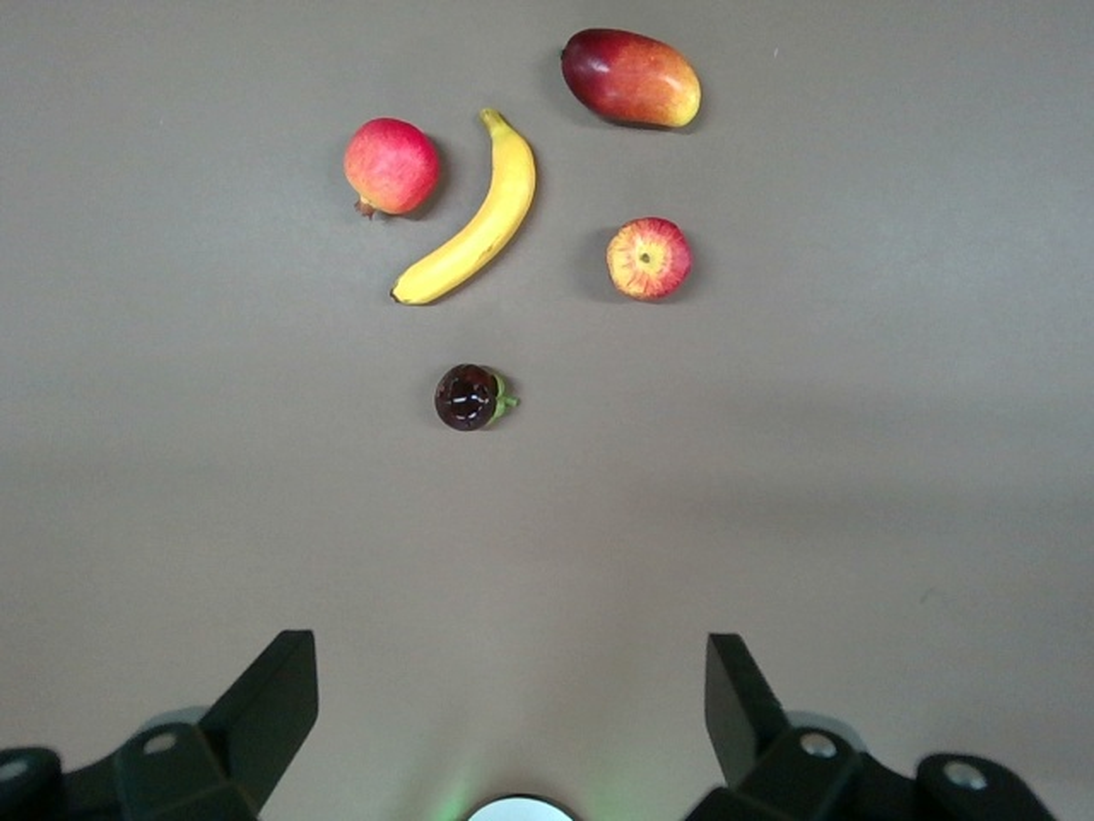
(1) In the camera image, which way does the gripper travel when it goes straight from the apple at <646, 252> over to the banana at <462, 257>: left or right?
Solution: left
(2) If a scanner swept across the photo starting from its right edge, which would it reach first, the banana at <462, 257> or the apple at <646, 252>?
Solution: the apple
